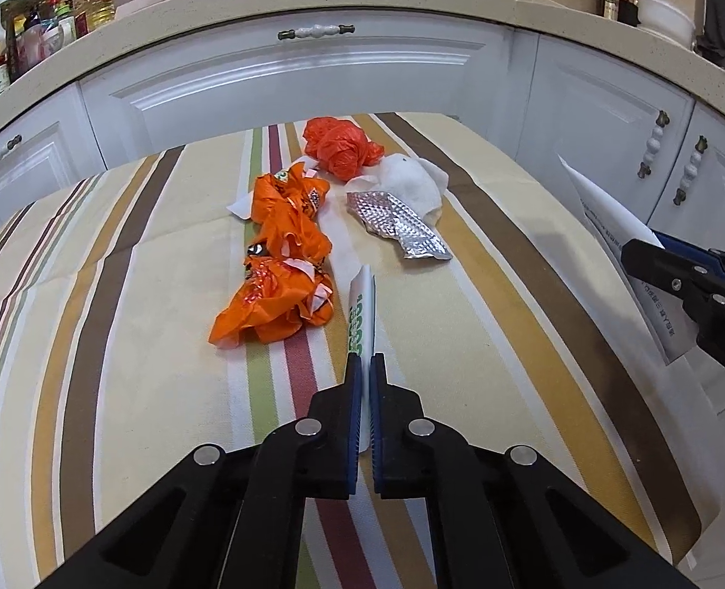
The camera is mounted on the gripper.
Which has the larger distance to the camera, the white tissue at (413,186) or point (467,395)? The white tissue at (413,186).
Which has the larger distance to the camera, the silver foil pack at (400,226) or the striped tablecloth at (471,313)? The silver foil pack.
Which has the larger distance to the camera, point (311,320) or point (473,207)? Point (473,207).
Which has the larger distance to the camera, the red bag at (340,147) or point (395,415)? The red bag at (340,147).
